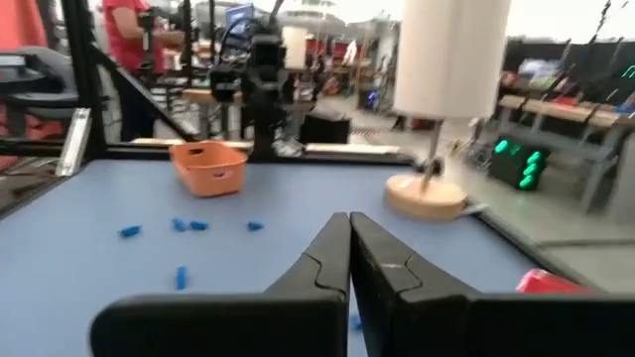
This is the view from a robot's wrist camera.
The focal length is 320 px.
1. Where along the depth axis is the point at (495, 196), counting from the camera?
312 cm.
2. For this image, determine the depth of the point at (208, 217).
48 cm.
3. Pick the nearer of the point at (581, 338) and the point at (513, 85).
The point at (581, 338).
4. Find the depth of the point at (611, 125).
285 cm.
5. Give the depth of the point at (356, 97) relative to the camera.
483 cm.
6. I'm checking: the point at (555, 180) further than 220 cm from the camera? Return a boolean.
True
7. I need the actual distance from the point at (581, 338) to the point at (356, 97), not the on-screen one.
497 cm.
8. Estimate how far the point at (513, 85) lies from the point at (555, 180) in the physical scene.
121 cm.
